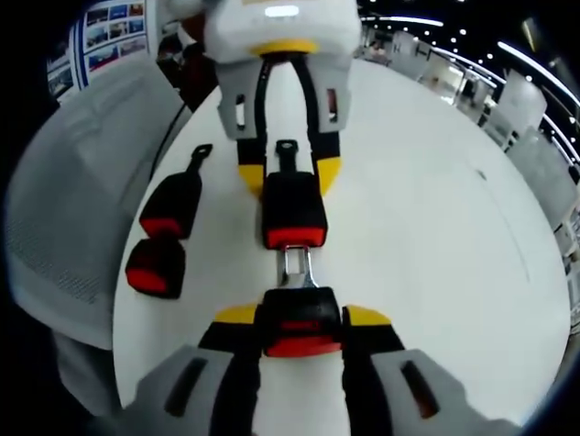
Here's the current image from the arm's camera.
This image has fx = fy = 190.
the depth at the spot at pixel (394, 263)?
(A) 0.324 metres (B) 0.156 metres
B
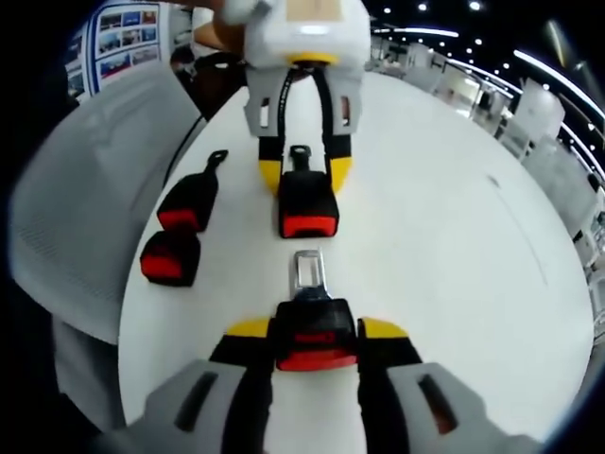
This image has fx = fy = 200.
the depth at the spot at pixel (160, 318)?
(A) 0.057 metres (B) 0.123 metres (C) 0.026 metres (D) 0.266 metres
B
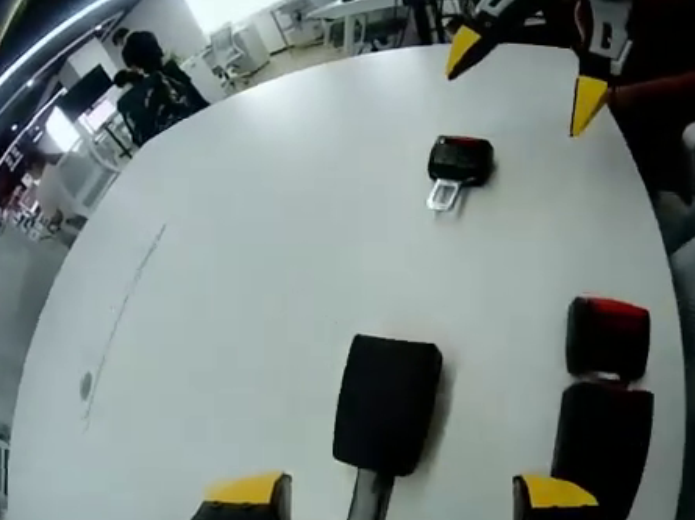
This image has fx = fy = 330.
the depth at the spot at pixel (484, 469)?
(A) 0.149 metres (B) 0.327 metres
A
